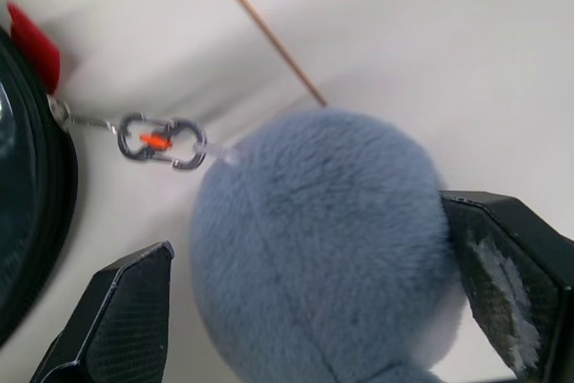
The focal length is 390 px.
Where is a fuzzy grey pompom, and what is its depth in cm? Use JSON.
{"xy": [326, 253], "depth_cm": 8.5}
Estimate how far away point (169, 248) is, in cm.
9.7
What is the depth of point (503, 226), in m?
0.070
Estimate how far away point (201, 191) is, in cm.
10.1
